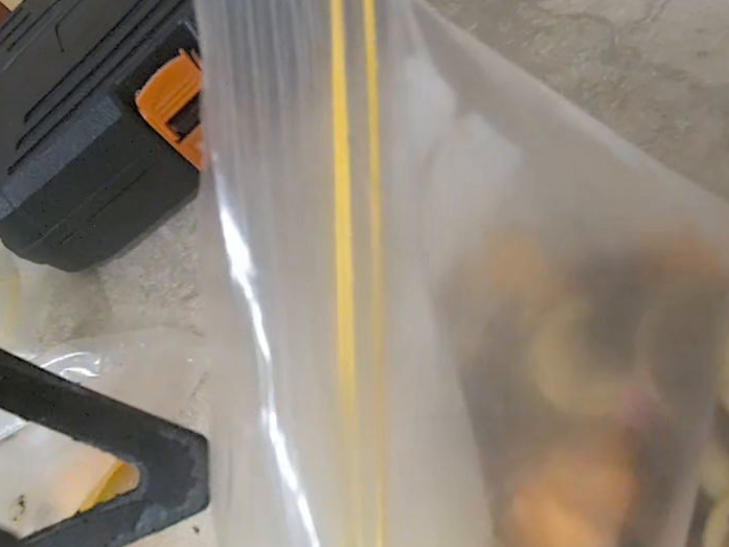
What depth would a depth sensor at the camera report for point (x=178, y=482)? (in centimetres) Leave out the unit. 14.7
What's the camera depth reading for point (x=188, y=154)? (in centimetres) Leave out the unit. 34.1
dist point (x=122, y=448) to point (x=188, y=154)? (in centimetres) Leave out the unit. 21.6
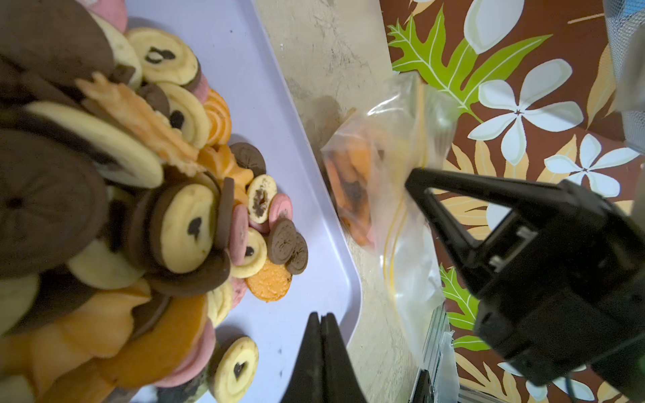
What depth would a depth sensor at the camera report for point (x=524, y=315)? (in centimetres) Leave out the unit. 10.0
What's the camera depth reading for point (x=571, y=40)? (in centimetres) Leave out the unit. 32.6
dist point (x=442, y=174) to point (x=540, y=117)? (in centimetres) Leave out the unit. 37.6
